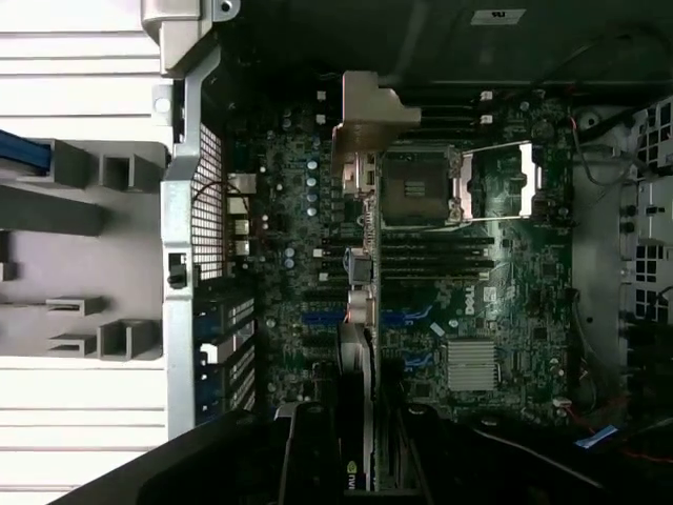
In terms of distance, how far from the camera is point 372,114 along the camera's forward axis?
11.8 cm

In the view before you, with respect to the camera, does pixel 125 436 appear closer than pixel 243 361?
No

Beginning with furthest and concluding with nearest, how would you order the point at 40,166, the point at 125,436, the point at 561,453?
1. the point at 125,436
2. the point at 40,166
3. the point at 561,453

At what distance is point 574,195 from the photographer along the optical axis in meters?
0.379

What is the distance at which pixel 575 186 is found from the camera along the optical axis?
1.240ft

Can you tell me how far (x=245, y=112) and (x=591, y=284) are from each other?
1.165 ft

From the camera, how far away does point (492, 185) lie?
37.2cm

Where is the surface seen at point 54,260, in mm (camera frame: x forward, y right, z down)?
(393, -270, 3)

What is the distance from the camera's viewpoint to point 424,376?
0.374 meters

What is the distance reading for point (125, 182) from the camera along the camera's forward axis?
380 mm

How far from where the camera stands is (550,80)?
360mm

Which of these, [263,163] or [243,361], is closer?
[243,361]

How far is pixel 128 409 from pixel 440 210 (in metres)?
0.349

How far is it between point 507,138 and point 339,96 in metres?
0.156

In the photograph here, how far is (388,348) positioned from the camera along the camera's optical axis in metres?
0.375

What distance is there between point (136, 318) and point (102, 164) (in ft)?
0.472

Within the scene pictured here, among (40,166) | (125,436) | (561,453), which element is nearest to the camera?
(561,453)

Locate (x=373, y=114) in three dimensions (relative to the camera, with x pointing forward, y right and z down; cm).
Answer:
(11.8, 1.1, -4.1)

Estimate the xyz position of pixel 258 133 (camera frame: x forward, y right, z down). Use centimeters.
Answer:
(37.4, -7.0, -11.3)

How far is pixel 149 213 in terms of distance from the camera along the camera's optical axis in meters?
0.392

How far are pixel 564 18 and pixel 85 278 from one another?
17.45 inches

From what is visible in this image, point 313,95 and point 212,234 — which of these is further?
point 313,95

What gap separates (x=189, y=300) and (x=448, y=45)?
253mm
